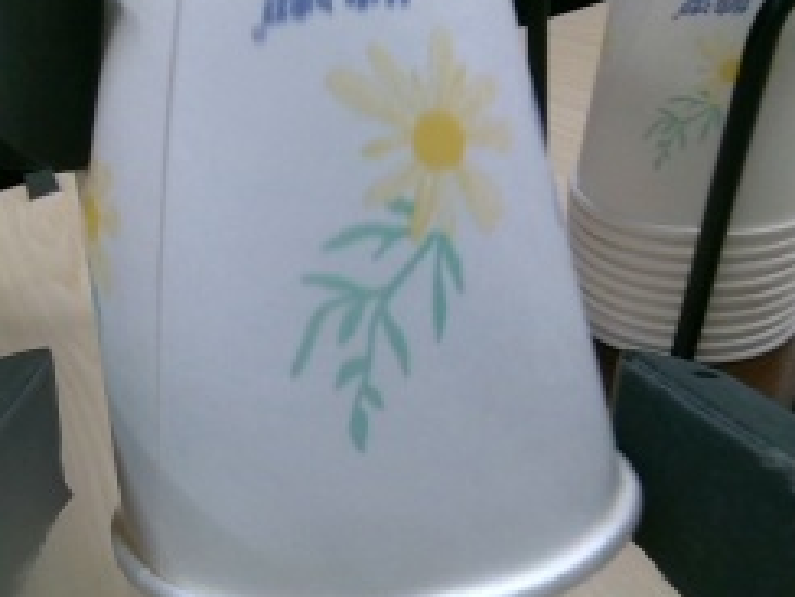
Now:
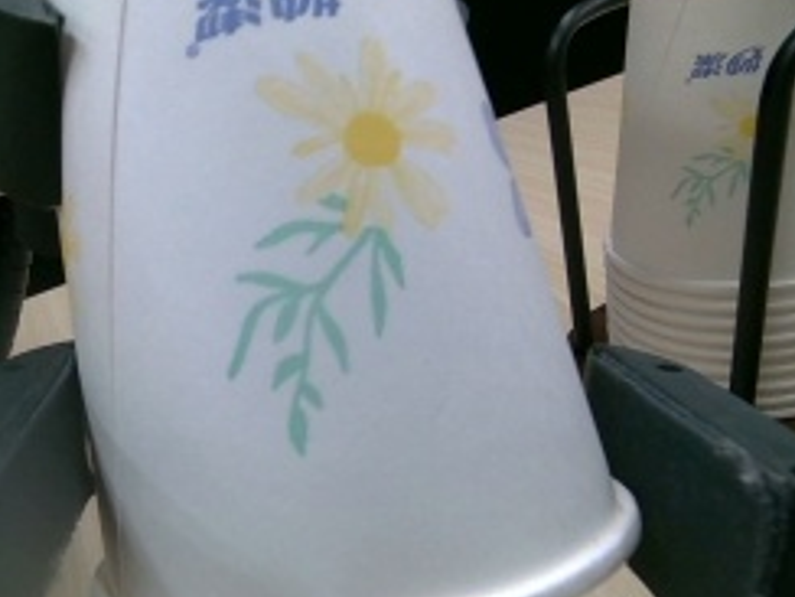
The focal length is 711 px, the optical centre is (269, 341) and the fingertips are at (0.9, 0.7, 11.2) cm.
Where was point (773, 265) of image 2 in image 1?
[733, 215]
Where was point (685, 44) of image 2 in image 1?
out of view
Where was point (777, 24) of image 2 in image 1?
out of view
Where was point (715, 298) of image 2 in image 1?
[673, 243]
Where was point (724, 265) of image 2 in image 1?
[687, 211]
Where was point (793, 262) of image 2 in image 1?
[751, 212]
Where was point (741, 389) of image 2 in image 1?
[686, 333]
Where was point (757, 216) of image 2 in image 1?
[725, 165]
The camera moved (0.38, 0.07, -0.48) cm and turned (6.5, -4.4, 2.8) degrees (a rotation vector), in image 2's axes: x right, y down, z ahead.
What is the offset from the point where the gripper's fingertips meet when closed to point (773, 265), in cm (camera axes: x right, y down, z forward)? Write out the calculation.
Same point in image 1: (733, 215)
Lens distortion: small
Corrected for the turn = (733, 215) rotated by (-6.5, 4.4, -2.8) degrees = (802, 268)
Parallax in x = 802 - 773 = 29 px
Pixels from centre = 802 - 269 = 533 px
Depth = (focal length · move right - pixels from centre · move ahead) / parallax = (711 · 0.38 - 533 · (-0.48)) / 29 = (270.18 - (-255.84)) / 29 = 526.02 / 29 = 18.1 cm
Right of the camera ≈ 13.0 cm
Down from the camera ≈ -1.9 cm
From the fingertips = (right, down, depth) - fingertips = (13.0, -1.9, 18.1) - (0.9, 0.7, 11.2) = (12.1, -2.6, 6.9) cm
Would closing now pinch that exact spot? no
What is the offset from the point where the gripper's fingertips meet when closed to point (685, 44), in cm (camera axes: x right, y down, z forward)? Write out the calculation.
Same point in image 1: out of view, so can't triangulate
Depth by eye ≈ 17.7 cm
Right of the camera ≈ 10.5 cm
Down from the camera ≈ -7.5 cm
From the fingertips = (right, down, depth) - fingertips = (10.5, -7.5, 17.7) - (0.9, 0.7, 11.2) = (9.6, -8.2, 6.5) cm
Would closing now pinch that exact spot? no
